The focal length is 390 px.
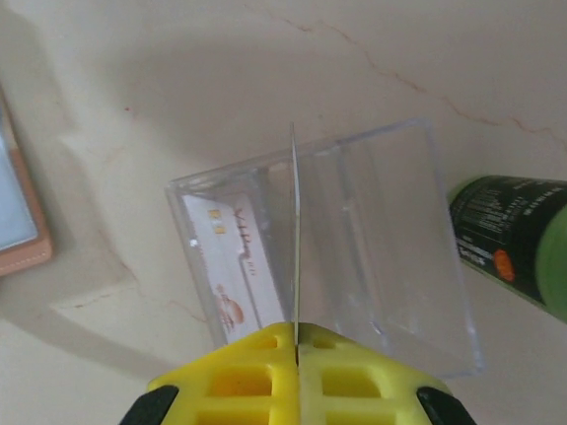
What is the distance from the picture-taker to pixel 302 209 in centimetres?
20.1

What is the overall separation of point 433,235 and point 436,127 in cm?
5.6

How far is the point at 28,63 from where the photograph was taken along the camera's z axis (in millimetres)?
192

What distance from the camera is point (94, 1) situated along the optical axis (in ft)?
0.61

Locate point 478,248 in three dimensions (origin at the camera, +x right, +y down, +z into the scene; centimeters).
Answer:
(8.2, 1.5, 16.0)

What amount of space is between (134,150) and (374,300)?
5.82 inches

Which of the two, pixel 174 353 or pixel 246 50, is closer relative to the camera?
pixel 246 50

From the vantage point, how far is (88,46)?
191 mm

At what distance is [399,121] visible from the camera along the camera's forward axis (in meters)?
0.19

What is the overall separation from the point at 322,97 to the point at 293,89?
1.5 cm

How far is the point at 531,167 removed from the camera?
19.7cm

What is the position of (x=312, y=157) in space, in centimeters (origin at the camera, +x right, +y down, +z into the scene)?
(1.5, -2.8, 19.7)

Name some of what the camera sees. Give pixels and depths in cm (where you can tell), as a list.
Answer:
- clear box [392,235]
- green canister [540,254]: 12.1 cm

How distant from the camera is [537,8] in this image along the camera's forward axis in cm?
18.5

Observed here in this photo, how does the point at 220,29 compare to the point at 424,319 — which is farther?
the point at 424,319

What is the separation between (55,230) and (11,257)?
2.5 cm

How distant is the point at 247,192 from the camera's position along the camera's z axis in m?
0.15
